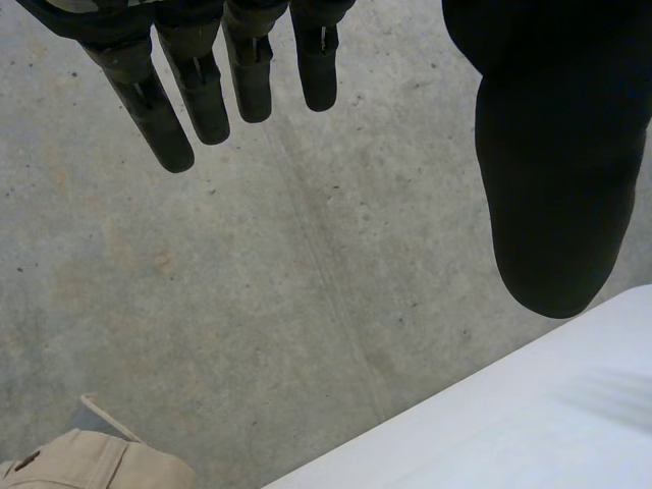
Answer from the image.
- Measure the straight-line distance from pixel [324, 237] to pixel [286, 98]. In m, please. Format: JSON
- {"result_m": 0.265}
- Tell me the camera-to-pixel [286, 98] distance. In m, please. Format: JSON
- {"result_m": 0.731}
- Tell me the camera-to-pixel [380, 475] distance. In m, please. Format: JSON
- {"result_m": 0.557}
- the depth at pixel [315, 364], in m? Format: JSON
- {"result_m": 0.698}
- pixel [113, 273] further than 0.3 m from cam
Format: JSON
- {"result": true}
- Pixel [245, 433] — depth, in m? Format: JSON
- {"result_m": 0.658}
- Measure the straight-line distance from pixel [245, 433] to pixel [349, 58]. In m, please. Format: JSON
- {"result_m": 0.705}
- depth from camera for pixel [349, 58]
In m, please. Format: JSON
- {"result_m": 0.769}
